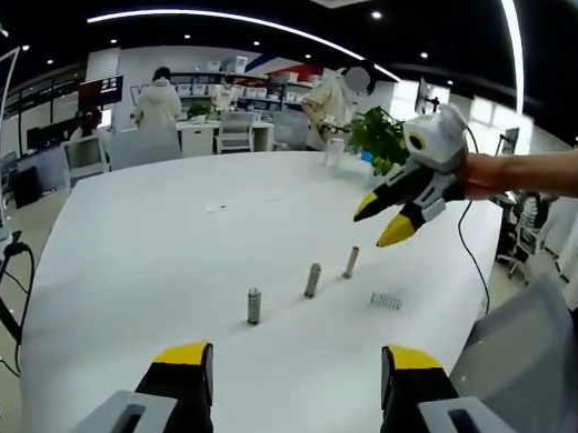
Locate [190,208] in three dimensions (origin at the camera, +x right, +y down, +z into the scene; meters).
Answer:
(-0.252, -0.025, 0.567)

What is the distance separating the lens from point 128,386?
0.162m

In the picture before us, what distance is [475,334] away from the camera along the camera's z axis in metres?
0.284

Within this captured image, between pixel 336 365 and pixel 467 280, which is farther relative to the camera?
pixel 467 280

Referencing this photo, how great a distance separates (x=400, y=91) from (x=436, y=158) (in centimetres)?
636.7

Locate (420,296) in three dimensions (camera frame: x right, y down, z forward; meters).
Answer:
(0.236, 0.140, 0.355)

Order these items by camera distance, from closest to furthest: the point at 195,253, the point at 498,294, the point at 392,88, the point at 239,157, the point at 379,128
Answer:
the point at 195,253
the point at 379,128
the point at 239,157
the point at 498,294
the point at 392,88

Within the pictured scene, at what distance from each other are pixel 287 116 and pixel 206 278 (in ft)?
9.009

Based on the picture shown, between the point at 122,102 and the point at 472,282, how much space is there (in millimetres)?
6144

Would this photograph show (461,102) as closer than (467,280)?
No

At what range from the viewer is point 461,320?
302 mm

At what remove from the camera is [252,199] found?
656 mm

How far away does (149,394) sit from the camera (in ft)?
0.161

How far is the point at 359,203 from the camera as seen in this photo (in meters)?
0.726

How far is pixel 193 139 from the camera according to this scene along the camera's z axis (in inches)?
107.71

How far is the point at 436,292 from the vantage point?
1.211ft

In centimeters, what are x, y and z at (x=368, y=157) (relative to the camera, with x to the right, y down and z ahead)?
(52.1, -40.5, 147.0)

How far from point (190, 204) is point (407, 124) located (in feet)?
1.740

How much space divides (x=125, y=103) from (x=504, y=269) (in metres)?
7.418

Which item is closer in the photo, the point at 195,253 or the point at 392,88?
the point at 195,253

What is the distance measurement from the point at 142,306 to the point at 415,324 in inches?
16.13

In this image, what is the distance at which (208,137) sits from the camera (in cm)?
280.5

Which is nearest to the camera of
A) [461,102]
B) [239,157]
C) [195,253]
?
[195,253]
